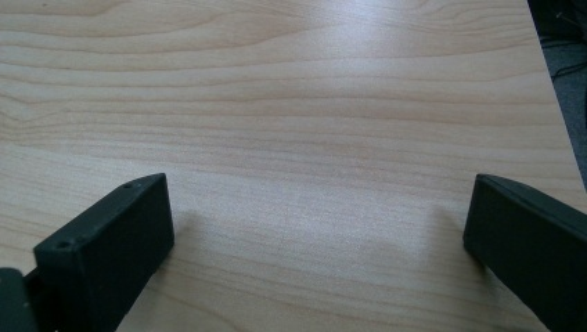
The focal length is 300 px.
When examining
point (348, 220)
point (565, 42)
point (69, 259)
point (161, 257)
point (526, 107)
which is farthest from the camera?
point (565, 42)

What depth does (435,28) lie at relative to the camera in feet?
0.47

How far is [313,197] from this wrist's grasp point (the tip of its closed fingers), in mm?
9

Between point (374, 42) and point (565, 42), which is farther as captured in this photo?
point (565, 42)

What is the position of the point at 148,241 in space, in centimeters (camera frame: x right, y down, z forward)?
(-3.5, 1.8, 7.3)

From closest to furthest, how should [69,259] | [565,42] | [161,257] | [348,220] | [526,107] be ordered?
[69,259]
[161,257]
[348,220]
[526,107]
[565,42]

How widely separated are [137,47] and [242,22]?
0.164 ft

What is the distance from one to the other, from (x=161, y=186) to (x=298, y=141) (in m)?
0.05

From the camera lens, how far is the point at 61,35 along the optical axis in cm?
14.0

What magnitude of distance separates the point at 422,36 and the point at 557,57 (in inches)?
58.58

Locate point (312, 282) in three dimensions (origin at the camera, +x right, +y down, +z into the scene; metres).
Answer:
(0.006, 0.036, 0.092)

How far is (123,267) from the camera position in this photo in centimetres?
6.4

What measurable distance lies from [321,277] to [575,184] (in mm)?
97

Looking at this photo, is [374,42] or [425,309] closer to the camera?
[425,309]

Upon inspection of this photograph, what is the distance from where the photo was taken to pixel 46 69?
0.13 meters

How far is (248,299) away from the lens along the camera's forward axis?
0.09 meters

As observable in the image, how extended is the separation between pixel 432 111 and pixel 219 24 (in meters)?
0.10

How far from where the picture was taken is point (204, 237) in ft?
0.32

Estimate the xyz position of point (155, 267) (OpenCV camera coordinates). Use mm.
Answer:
(-35, 26, 76)

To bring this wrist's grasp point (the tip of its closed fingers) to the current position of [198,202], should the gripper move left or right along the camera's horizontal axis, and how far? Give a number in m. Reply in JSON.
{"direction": "left", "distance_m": 0.041}

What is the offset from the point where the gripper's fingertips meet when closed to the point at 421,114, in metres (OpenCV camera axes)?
(0.043, -0.027, 0.009)

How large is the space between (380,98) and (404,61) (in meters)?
0.03

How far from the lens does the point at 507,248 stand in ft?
0.23

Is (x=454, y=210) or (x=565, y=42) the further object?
(x=565, y=42)

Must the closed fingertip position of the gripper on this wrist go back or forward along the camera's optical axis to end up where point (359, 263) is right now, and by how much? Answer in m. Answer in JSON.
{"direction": "back", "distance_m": 0.017}

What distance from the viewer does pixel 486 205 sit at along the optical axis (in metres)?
0.08

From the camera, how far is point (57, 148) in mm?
114
